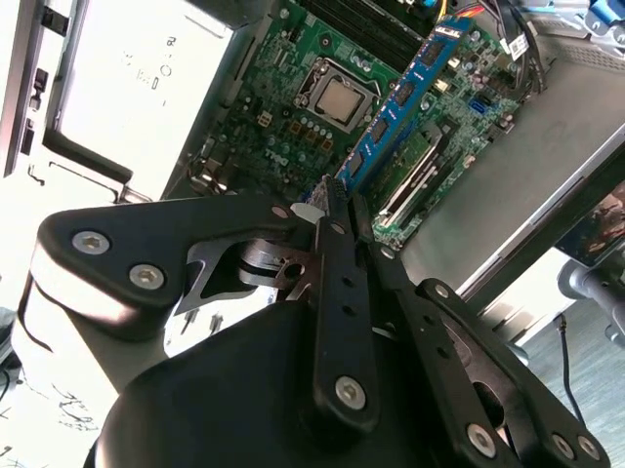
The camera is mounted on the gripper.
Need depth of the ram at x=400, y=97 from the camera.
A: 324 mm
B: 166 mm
B
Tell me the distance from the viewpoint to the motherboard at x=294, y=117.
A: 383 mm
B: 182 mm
A
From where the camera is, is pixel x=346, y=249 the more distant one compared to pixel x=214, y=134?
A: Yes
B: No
B
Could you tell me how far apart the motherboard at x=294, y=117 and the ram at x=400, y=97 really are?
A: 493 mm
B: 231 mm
B
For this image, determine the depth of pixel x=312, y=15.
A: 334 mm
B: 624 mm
A
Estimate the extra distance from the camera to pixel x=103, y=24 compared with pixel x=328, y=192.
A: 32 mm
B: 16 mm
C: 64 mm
C
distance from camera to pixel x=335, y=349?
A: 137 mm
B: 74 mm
B
